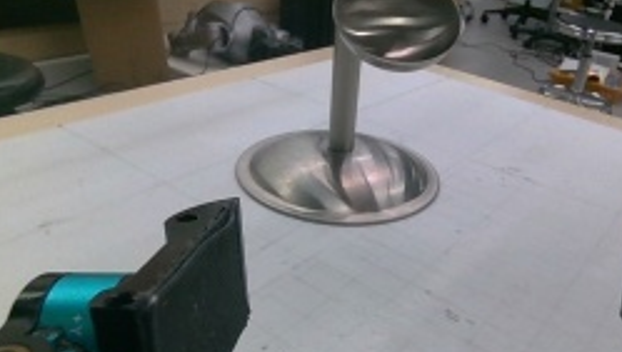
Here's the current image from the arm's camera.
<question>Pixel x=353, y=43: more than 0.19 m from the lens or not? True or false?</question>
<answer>True</answer>
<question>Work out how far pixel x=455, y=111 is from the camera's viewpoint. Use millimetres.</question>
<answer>543 mm</answer>
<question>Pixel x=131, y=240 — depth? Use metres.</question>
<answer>0.319 m</answer>
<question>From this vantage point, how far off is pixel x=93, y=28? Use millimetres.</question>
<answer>2203 mm</answer>
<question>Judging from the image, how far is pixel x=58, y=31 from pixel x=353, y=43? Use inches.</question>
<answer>94.8 in</answer>
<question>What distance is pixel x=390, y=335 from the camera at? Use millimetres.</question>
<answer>255 mm</answer>
